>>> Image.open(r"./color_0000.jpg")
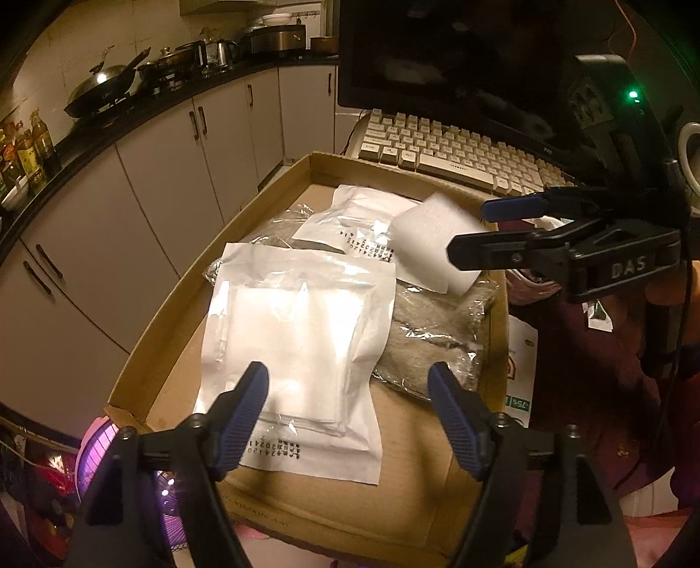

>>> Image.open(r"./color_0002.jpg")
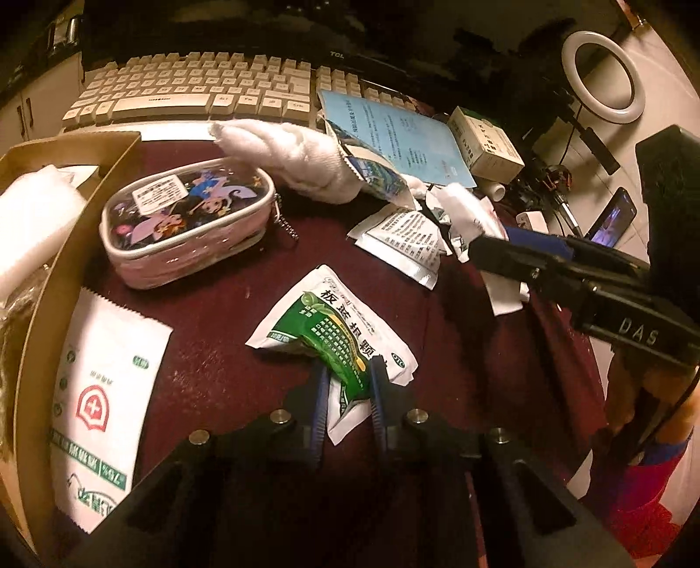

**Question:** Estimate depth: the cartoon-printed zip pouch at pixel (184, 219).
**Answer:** 11.0 centimetres

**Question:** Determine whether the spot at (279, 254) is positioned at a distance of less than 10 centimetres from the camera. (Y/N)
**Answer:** N

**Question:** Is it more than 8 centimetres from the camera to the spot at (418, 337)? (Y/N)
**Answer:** Y

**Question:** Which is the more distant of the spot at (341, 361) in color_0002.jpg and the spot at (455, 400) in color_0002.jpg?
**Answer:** the spot at (455, 400) in color_0002.jpg

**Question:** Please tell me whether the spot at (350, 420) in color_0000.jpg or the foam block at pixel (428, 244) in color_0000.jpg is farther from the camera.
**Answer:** the foam block at pixel (428, 244) in color_0000.jpg

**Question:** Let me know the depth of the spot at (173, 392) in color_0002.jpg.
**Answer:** 9.6 centimetres

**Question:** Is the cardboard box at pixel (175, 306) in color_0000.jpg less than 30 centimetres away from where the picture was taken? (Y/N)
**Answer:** Y

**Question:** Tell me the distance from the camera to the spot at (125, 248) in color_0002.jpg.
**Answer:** 8.8 centimetres

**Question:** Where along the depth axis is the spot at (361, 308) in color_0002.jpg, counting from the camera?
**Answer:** 15.0 centimetres

